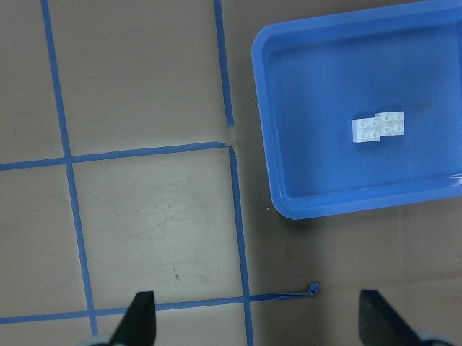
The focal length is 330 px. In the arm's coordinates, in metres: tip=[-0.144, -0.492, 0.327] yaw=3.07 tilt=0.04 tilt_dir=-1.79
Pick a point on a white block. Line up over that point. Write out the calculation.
White block: at (392, 120)
Going straight down, the gripper lands at: (241, 196)
Offset right in the picture ~ 0.209 m
Offset up in the picture ~ 0.105 m
Picture right, in the arm's axes = (cos(yaw), sin(yaw)) = (cos(3.07), sin(3.07)) = (-0.997, 0.072)
Picture up, in the arm's axes = (-sin(yaw), cos(yaw)) = (-0.072, -0.997)
Move = offset right * picture right + offset up * picture up = 0.209 * (-0.997, 0.072) + 0.105 * (-0.072, -0.997) = (-0.216, -0.090) m
Target = tip + move = (-0.144, -0.492) + (-0.216, -0.090) = (-0.360, -0.582) m
Length of the move = sqrt((-0.216)**2 + (-0.090)**2) = 0.234 m
Lined up before moving (within 0.02 m)? 0.234 >= 0.02, so no
